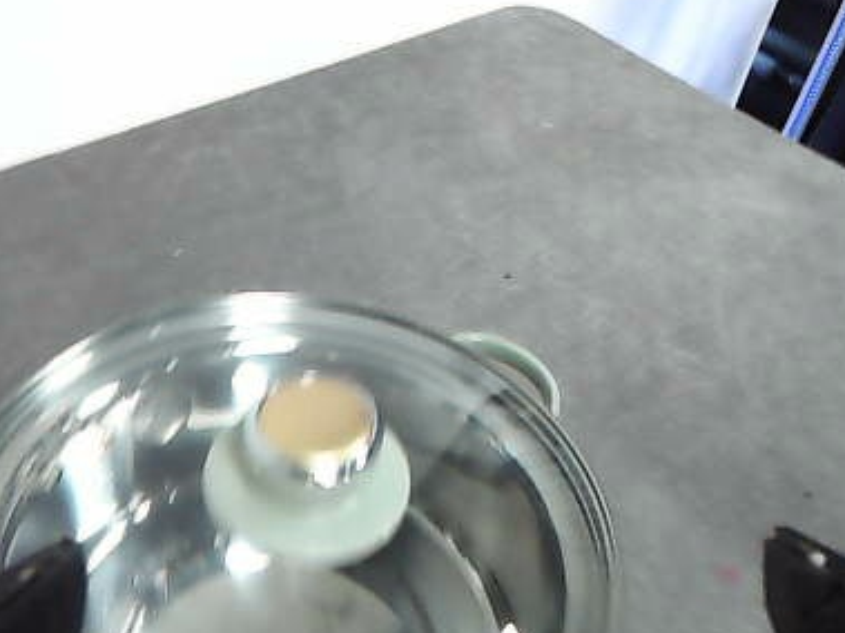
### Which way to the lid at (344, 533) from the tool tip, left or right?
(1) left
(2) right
1

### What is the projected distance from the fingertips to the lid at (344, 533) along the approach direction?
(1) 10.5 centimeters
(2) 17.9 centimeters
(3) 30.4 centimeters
2

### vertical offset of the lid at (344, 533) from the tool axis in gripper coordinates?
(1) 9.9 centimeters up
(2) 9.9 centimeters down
2

